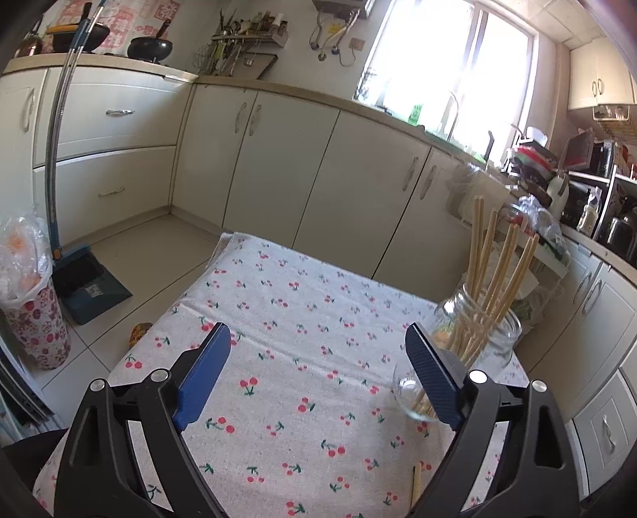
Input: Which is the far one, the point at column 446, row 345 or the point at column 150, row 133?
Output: The point at column 150, row 133.
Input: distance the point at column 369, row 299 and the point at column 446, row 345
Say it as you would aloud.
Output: Eighteen centimetres.
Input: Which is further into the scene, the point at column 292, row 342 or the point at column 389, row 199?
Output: The point at column 389, row 199.
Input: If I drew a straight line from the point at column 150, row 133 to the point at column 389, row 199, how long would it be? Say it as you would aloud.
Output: One hundred seven centimetres.
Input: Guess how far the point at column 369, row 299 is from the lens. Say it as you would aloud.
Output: Thirty-three centimetres.
